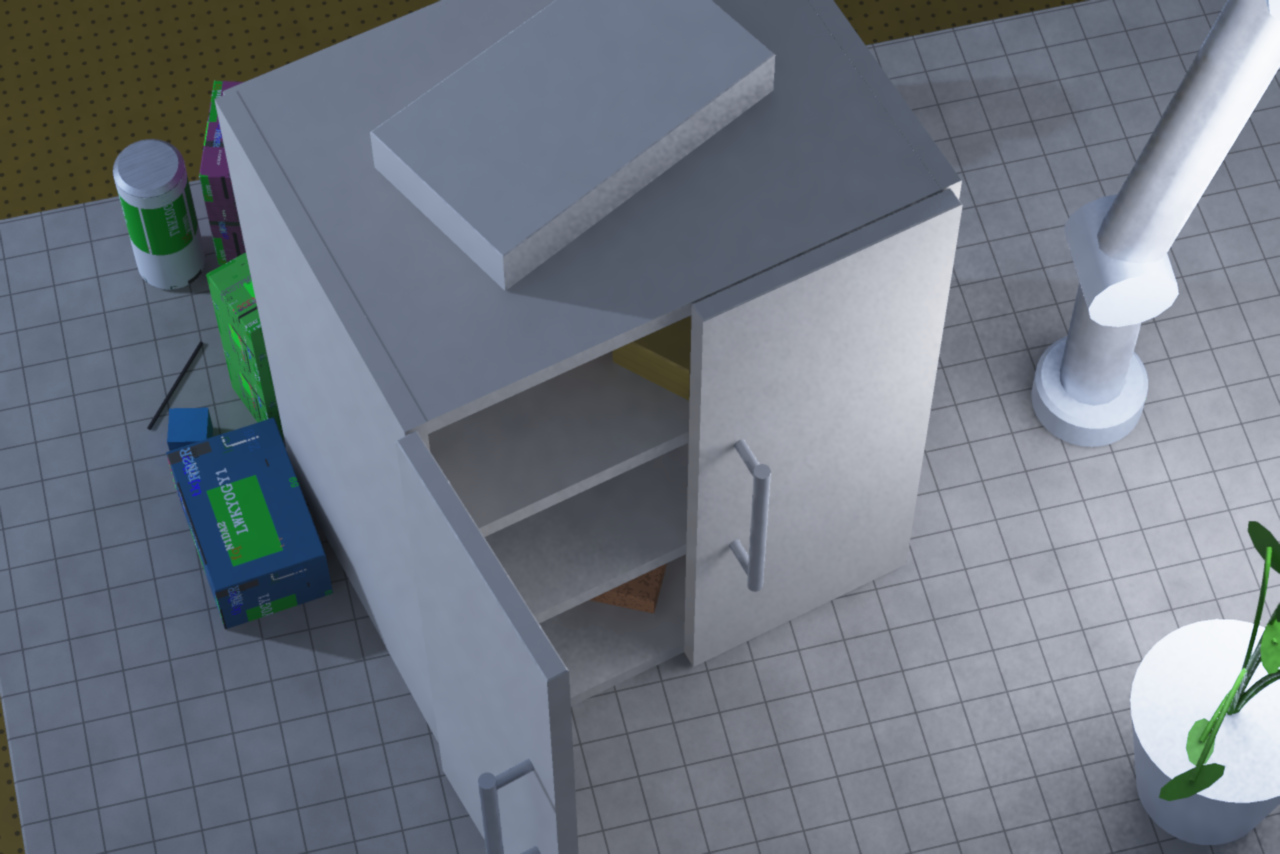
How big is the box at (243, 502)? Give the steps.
Physical size ~ 13.6 cm
Edges: (220, 435), (281, 610)
Size in pixels = sqrt((281 - 220)**2 + (610 - 435)**2) = 185 px
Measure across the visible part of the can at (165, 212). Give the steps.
Physical size ~ 5.1 cm
Edges: (126, 222), (193, 206)
Size in pixels = sqrt((193 - 126)**2 + (222 - 206)**2) = 69 px
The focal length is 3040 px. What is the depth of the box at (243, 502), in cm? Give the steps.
Depth = focal length * physical size / size in pixels = 3040 * 13.6 / 185 = 223.5 cm
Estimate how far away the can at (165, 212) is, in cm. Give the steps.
Depth = focal length * physical size / size in pixels = 3040 * 5.1 / 69 = 224.7 cm
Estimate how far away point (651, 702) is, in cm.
218.8
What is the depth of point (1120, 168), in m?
2.423
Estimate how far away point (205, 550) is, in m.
2.182
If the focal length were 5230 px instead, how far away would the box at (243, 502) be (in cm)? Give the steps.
Depth = focal length * physical size / size in pixels = 5230 * 13.6 / 185 = 384.5 cm
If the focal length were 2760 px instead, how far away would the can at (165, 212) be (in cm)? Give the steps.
Depth = focal length * physical size / size in pixels = 2760 * 5.1 / 69 = 204.0 cm
